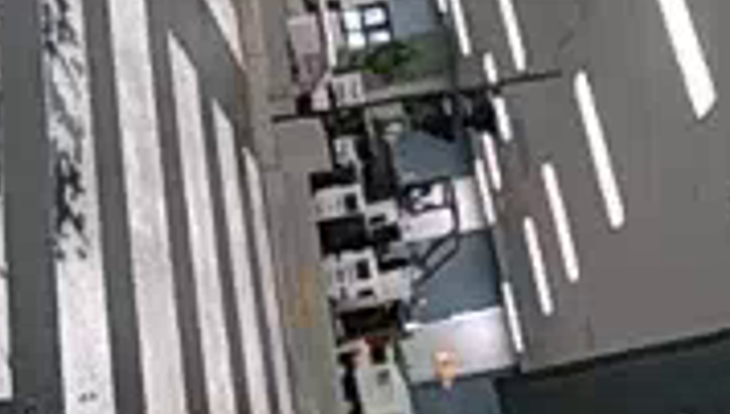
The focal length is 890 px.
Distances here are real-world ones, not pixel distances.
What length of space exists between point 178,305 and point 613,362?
262.0cm

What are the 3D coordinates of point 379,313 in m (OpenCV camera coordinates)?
(0.158, 1.209, 10.279)

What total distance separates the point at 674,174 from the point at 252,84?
3.398m

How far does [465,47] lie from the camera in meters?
8.551

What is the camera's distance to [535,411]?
1.677 m

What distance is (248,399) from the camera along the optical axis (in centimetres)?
509.3

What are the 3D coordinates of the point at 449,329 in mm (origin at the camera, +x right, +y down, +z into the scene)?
(967, 1414, 10423)

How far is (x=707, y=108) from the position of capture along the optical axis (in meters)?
4.593

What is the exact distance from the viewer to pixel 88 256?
2.986 metres

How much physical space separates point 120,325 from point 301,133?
448.1 cm

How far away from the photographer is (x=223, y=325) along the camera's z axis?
4.788 metres

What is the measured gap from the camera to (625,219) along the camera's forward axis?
6652mm

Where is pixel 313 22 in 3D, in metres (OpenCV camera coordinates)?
(-0.486, -1.743, 8.311)

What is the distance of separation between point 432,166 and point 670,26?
531.4 centimetres

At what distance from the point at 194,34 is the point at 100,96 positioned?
2149 mm

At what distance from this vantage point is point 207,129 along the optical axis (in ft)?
17.426

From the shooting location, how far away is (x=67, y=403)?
8.631 ft
